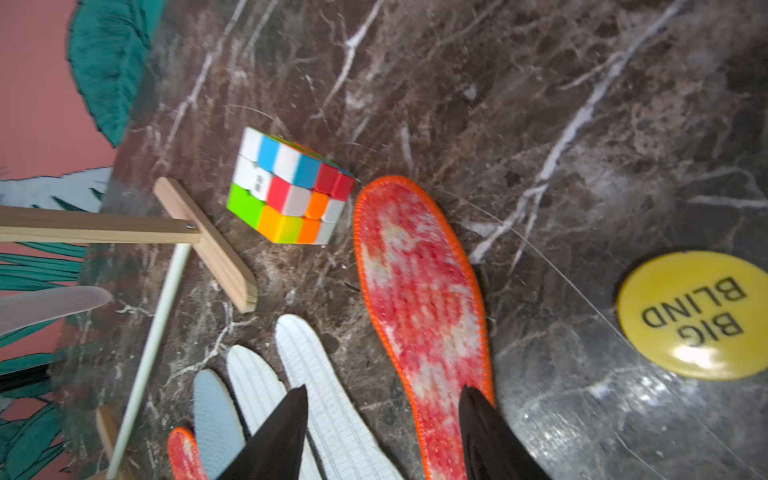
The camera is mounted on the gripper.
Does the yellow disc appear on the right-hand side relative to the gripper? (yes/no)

Yes

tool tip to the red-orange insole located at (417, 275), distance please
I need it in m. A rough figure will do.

The gap from the gripper tips to the red-orange insole located at (417, 275) is around 0.09 m.

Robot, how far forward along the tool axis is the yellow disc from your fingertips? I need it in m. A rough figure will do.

For the fingertips to be even with the yellow disc, the arm must advance 0.03 m.

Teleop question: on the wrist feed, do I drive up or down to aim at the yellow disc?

In the wrist camera frame, the gripper points at the yellow disc by going up.

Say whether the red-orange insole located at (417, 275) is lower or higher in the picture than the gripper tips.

The red-orange insole located at (417, 275) is higher in the picture.

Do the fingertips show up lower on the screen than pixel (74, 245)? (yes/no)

Yes.

